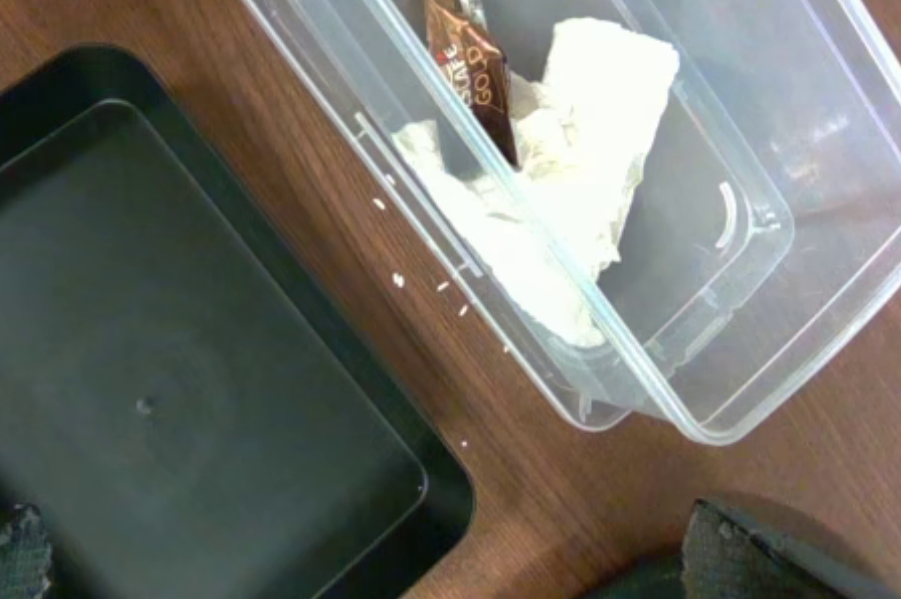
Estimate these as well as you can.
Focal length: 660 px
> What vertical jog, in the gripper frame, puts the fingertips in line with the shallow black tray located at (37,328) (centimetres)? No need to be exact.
down by 7 centimetres
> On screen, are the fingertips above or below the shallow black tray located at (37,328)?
below
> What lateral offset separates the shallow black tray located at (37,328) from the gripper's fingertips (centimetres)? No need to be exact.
left by 15 centimetres
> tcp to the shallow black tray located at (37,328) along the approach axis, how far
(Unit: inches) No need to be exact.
8 inches
